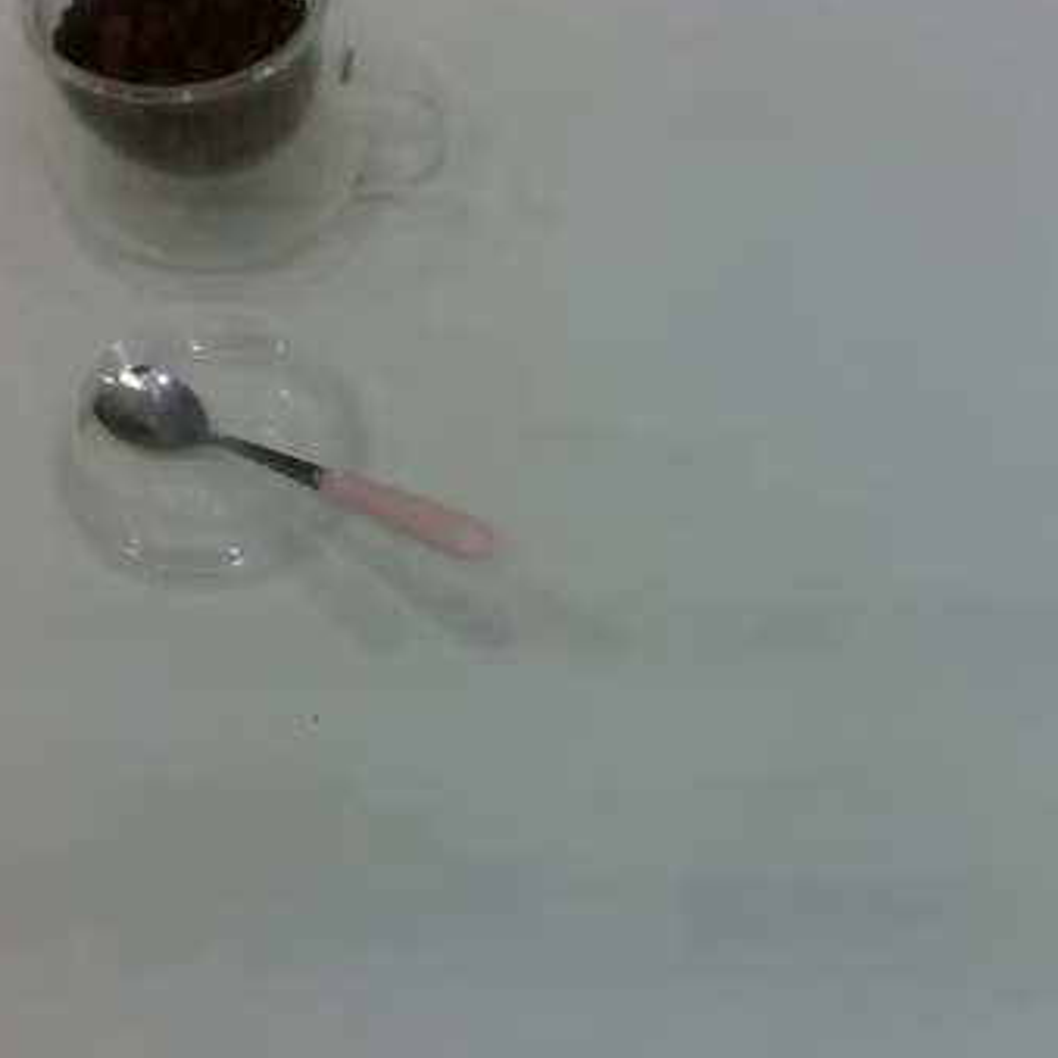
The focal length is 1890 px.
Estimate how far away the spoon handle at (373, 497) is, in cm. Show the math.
Real span ~ 8.6 cm
Edges: (234, 438), (493, 548)
Span in pixels = sqrt((493 - 234)**2 + (548 - 438)**2) = 281 px
Depth = focal length * real span / span in pixels = 1890 * 8.6 / 281 = 57.8 cm
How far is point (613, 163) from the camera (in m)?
0.618
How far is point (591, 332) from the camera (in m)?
0.585
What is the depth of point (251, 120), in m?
0.554
